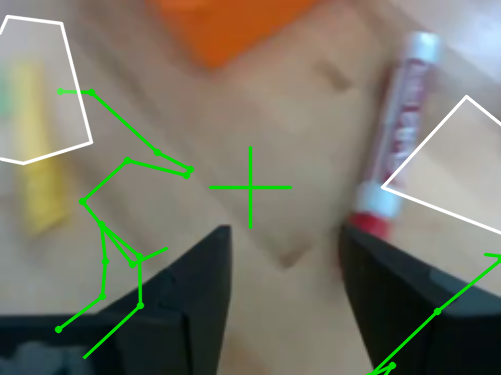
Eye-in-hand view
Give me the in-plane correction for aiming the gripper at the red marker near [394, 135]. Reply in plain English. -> 48 millimeters to the right and 24 millimeters up to line up with the red marker near [394, 135].
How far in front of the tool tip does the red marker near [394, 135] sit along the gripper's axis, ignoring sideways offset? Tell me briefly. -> It's 51 millimeters.
